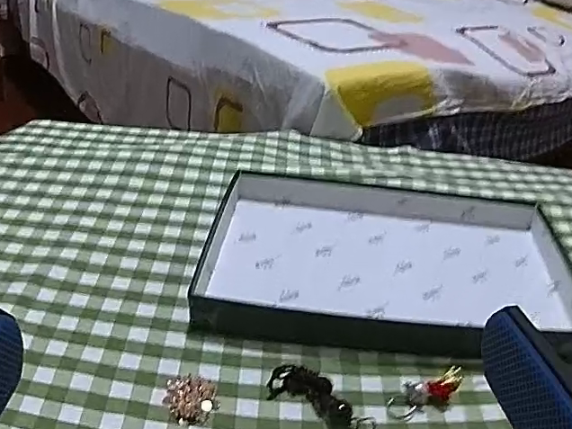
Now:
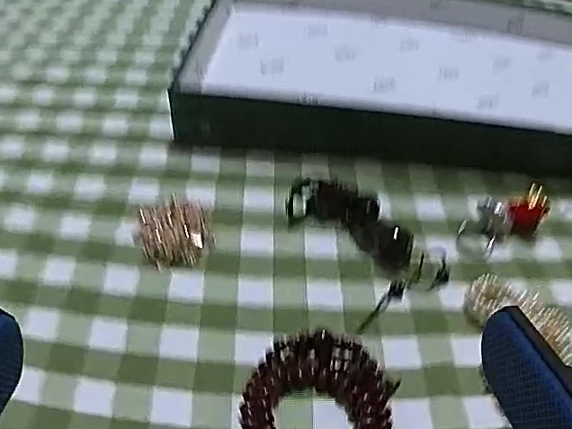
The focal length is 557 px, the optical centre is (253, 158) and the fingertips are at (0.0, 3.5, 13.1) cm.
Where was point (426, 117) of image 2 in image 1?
[376, 320]
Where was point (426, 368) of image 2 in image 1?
out of view
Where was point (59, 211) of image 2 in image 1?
[109, 378]
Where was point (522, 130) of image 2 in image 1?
[449, 327]
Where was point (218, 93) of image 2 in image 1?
[222, 297]
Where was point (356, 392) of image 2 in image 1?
out of view
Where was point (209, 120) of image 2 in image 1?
[215, 315]
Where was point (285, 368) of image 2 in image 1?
out of view
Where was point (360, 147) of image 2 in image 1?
[325, 339]
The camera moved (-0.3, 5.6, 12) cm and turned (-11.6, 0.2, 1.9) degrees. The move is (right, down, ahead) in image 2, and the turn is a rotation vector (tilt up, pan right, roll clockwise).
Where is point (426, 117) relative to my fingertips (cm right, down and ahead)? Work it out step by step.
Same point in image 1: (376, 320)
Lens distortion: too large to triangulate
Depth: about 27.4 cm
Right of the camera: about 8.9 cm
Down from the camera: about -2.1 cm
From the fingertips = (right, down, depth) - fingertips = (8.9, -2.1, 27.4) - (0.0, 3.5, 13.1) = (8.9, -5.6, 14.3) cm
Would closing now pinch that exact spot? no
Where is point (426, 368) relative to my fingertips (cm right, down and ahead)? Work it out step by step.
Same point in image 1: out of view, so can't triangulate
Depth: about 19.7 cm
Right of the camera: about 6.7 cm
Down from the camera: about 8.1 cm
From the fingertips = (right, down, depth) - fingertips = (6.7, 8.1, 19.7) - (0.0, 3.5, 13.1) = (6.7, 4.6, 6.6) cm
Would closing now pinch that exact spot? no
